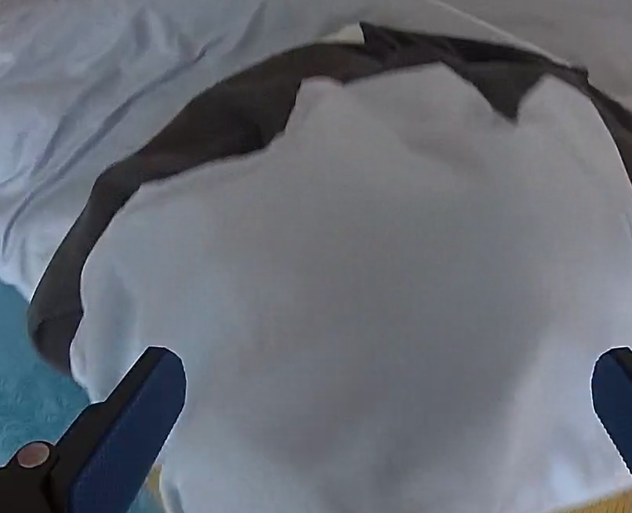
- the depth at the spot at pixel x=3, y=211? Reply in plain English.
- That's 32.3 cm.
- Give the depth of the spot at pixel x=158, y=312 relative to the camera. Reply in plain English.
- Maybe 20.3 cm.
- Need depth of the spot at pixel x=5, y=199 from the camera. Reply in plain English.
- It's roughly 32.1 cm from the lens.
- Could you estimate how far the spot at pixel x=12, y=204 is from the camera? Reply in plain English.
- That's 32.2 cm.
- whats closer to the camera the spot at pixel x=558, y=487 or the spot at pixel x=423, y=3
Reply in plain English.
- I'd say the spot at pixel x=558, y=487.
